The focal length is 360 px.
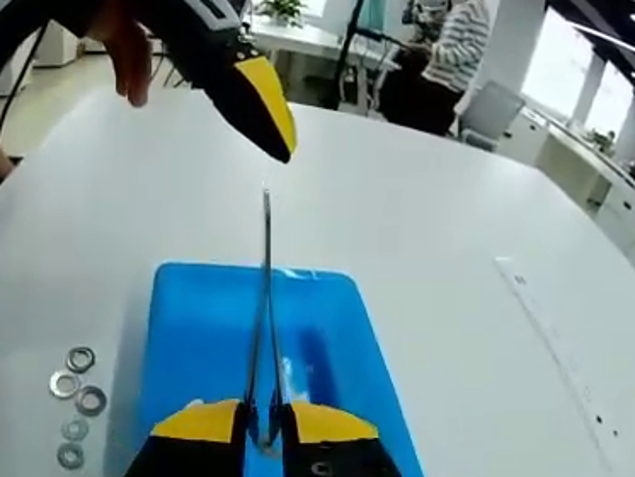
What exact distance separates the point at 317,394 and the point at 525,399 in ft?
0.621

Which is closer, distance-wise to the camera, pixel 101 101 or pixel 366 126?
pixel 101 101

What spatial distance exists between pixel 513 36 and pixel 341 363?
467.3 centimetres

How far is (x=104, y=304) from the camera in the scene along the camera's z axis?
21.3 centimetres

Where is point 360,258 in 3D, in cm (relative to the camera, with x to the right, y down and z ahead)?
(4.1, 1.8, 34.0)

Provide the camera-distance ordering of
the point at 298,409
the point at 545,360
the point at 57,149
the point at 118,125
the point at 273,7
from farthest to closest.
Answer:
the point at 273,7 → the point at 118,125 → the point at 57,149 → the point at 545,360 → the point at 298,409

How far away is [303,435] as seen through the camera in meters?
0.084

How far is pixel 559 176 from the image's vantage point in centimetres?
254.5

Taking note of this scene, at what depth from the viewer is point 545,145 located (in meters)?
2.483

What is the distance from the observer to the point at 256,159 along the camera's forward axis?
446 mm

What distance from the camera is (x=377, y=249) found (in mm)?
360

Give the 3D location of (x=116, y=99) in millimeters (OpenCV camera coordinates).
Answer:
(-334, -240, 509)

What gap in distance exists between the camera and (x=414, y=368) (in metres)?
0.251

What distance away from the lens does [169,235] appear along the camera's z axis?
0.289 m

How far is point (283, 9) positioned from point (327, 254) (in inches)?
115.74

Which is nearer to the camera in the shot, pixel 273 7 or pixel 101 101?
pixel 101 101

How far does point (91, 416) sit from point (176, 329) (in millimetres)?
79
